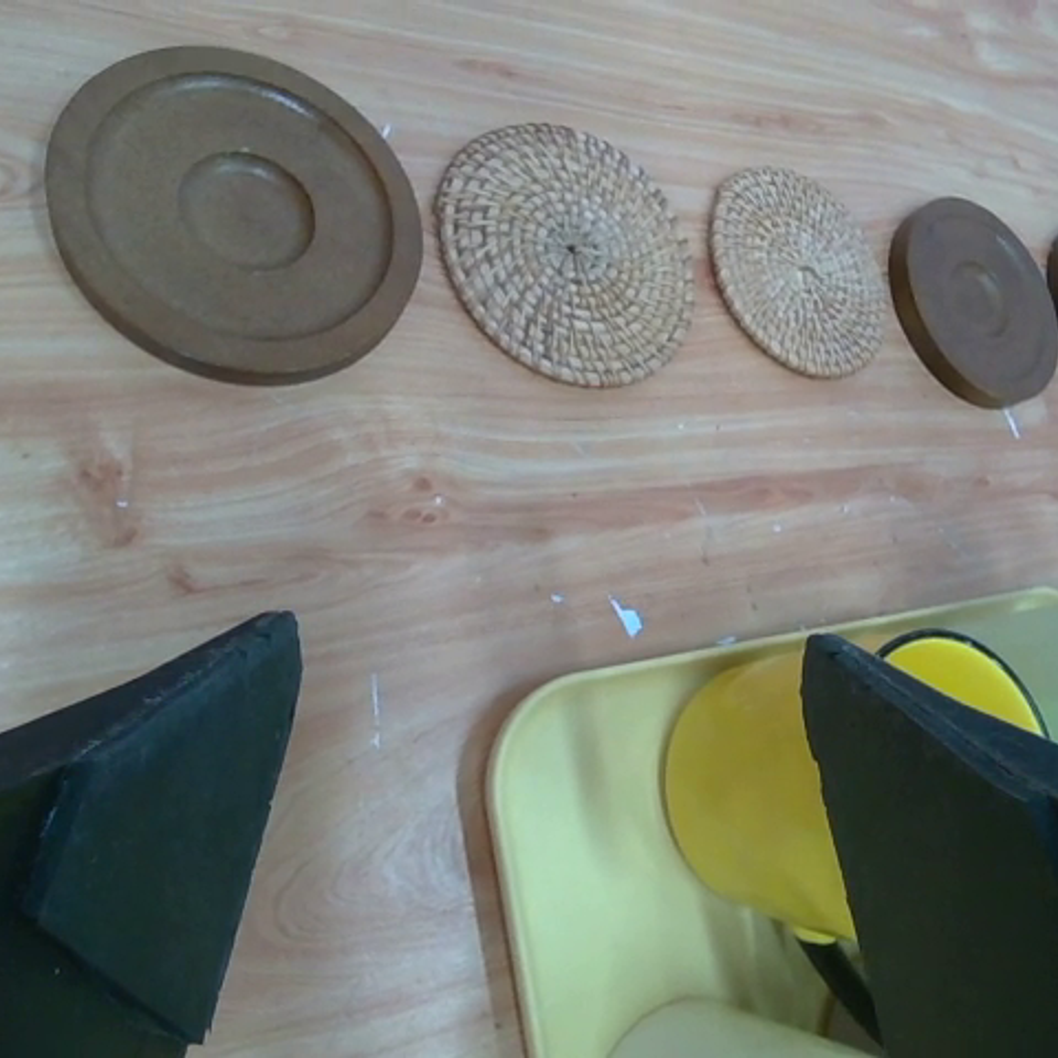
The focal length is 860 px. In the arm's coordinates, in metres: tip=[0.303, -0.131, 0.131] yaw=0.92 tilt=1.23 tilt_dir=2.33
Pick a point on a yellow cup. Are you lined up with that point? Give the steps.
Yellow cup: pixel (746, 810)
Spot straight below the gripper: (372, 713)
Offset right in the image ≈ 0.100 m
Offset up in the image ≈ -0.024 m
Image right, in the arm's axes = (cos(yaw), sin(yaw)) = (cos(0.92), sin(0.92)) = (0.606, 0.796)
Image up, in the arm's axes = (-sin(yaw), cos(yaw)) = (-0.796, 0.606)
Move = offset right × image right + offset up × image up = 0.100 × (0.606, 0.796) + (-0.024) × (-0.796, 0.606) = (0.080, 0.065) m
New position = tip + move = (0.303, -0.131) + (0.080, 0.065) = (0.383, -0.066) m
Length of the move = √(0.080² + 0.065²) = 0.103 m
Lined up (within 0.02 m)? 0.103 ≥ 0.02, so no
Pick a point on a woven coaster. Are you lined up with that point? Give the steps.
Woven coaster: pixel (565, 252)
Spot straight below the gripper: (372, 713)
Offset right in the image ≈ 0.053 m
Offset up in the image ≈ 0.171 m
Image right, in the arm's axes = (cos(yaw), sin(yaw)) = (cos(0.92), sin(0.92)) = (0.606, 0.796)
Image up, in the arm's axes = (-sin(yaw), cos(yaw)) = (-0.796, 0.606)
Move = offset right × image right + offset up × image up = 0.053 × (0.606, 0.796) + 0.171 × (-0.796, 0.606) = (-0.104, 0.146) m
New position = tip + move = (0.303, -0.131) + (-0.104, 0.146) = (0.199, 0.015) m
Length of the move = √((-0.104)² + 0.146²) = 0.179 m
Lined up (within 0.02 m)? 0.179 ≥ 0.02, so no
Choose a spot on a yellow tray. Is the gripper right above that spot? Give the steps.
Yellow tray: pixel (618, 935)
Spot straight below the gripper: (372, 713)
Offset right in the image ≈ 0.084 m
Offset up in the image ≈ -0.062 m
Image right, in the arm's axes = (cos(yaw), sin(yaw)) = (cos(0.92), sin(0.92)) = (0.606, 0.796)
Image up, in the arm's axes = (-sin(yaw), cos(yaw)) = (-0.796, 0.606)
Move = offset right × image right + offset up × image up = 0.084 × (0.606, 0.796) + (-0.062) × (-0.796, 0.606) = (0.100, 0.029) m
New position = tip + move = (0.303, -0.131) + (0.100, 0.029) = (0.403, -0.102) m
Length of the move = √(0.100² + 0.029²) = 0.104 m
Lined up (within 0.02 m)? 0.104 ≥ 0.02, so no
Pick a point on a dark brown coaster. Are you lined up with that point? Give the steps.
Dark brown coaster: pixel (236, 219)
Spot straight below the gripper: (372, 713)
Offset right in the image ≈ -0.059 m
Offset up in the image ≈ 0.144 m
Image right, in the arm's axes = (cos(yaw), sin(yaw)) = (cos(0.92), sin(0.92)) = (0.606, 0.796)
Image up, in the arm's axes = (-sin(yaw), cos(yaw)) = (-0.796, 0.606)
Move = offset right × image right + offset up × image up = -0.059 × (0.606, 0.796) + 0.144 × (-0.796, 0.606) = (-0.150, 0.040) m
New position = tip + move = (0.303, -0.131) + (-0.150, 0.040) = (0.153, -0.091) m
Length of the move = √((-0.150)² + 0.040²) = 0.155 m
Lined up (within 0.02 m)? 0.155 ≥ 0.02, so no
